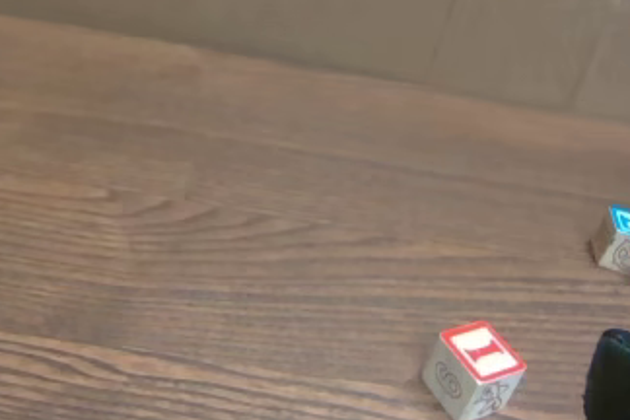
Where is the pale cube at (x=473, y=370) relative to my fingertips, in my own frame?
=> Should be 10.0 cm to the right, 14.2 cm down and 13.5 cm forward.
